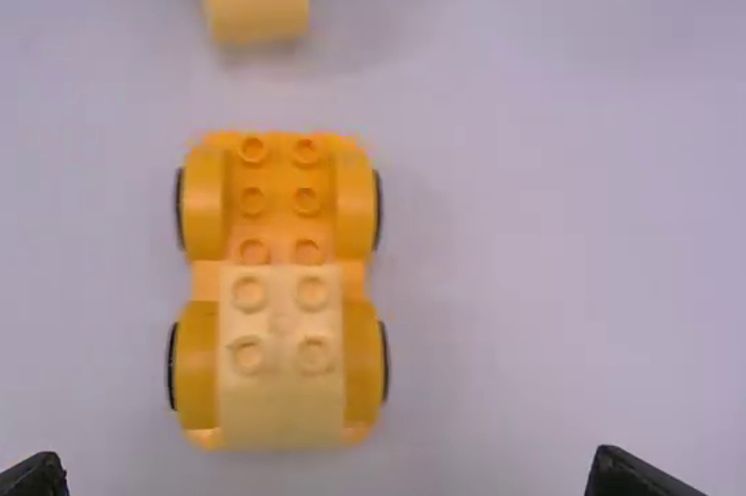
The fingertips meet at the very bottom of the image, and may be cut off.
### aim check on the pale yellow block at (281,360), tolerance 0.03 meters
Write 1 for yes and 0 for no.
1

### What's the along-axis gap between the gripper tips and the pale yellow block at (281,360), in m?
Approximately 0.042 meters.

